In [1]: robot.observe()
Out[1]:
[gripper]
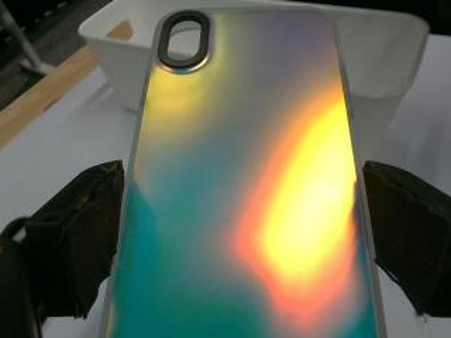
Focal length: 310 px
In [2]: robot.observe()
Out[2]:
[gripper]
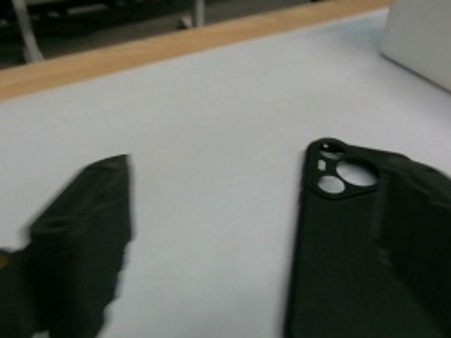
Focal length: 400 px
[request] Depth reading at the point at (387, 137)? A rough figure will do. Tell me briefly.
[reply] 13 in.
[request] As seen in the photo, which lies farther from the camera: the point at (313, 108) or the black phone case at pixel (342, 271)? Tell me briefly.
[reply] The point at (313, 108), by depth.
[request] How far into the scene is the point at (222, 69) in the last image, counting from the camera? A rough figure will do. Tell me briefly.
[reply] Approximately 15 in.
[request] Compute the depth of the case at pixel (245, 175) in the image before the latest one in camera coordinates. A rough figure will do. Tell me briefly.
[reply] That's 3 in.
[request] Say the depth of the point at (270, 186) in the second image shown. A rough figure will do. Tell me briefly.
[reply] That's 11 in.
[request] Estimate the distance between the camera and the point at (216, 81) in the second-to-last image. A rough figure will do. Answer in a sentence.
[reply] The point at (216, 81) in the second-to-last image sits about 4 in away.
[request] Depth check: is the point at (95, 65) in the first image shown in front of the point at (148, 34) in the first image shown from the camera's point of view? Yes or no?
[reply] no
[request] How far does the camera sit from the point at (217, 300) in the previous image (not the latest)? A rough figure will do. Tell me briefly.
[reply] Roughly 3 in.
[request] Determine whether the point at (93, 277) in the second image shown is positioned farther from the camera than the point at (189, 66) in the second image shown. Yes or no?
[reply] no
